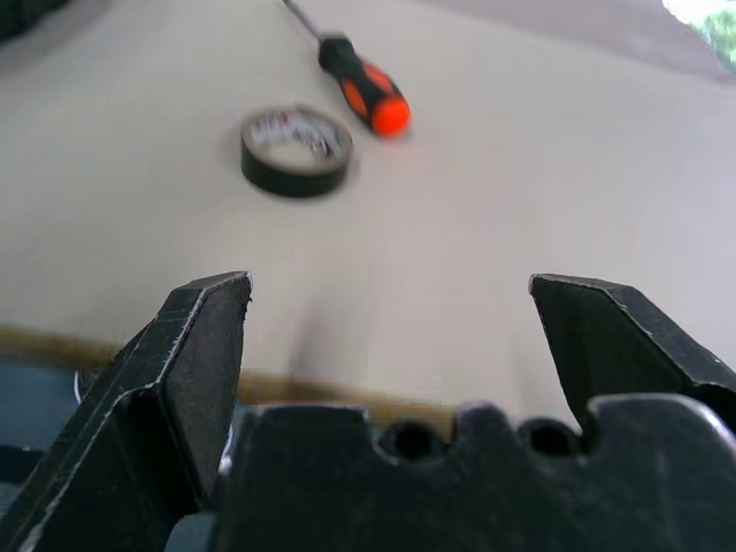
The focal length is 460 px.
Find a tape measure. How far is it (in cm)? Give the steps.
Position in the image: (294, 150)
Endpoints: (242, 151), (351, 151)
Size in pixels = 351 - 242 = 109 px
Actual size ~ 4.9 cm
Distance from the camera = focal length * actual size / size in pixels = 460 * 4.9 / 109 = 20.7 cm
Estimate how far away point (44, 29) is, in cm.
23.4
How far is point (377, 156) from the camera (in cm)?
22.8
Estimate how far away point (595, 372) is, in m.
0.078
